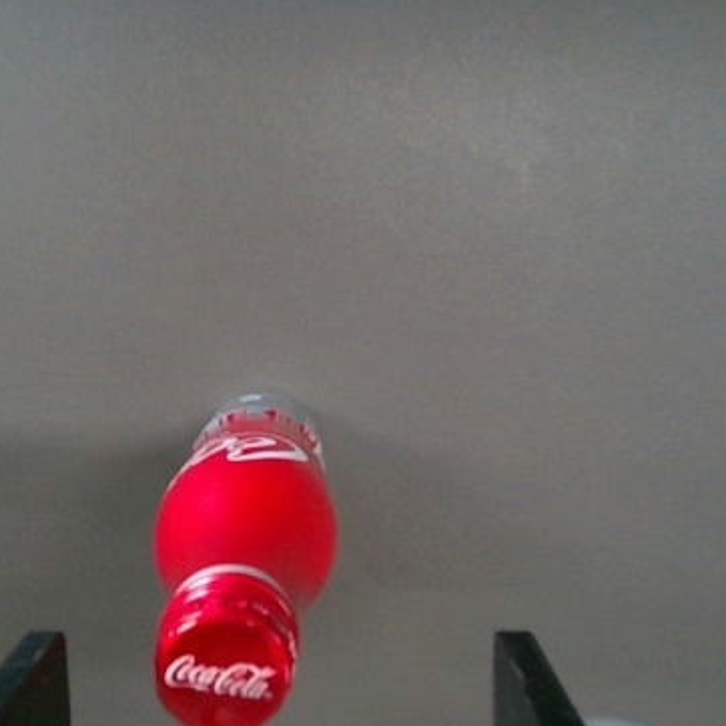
Query: Quick one: gripper-relative move to the bottle, all three components? In mm, please. Number only. Positive means right and up and forward.
Result: (-7, +18, +22)
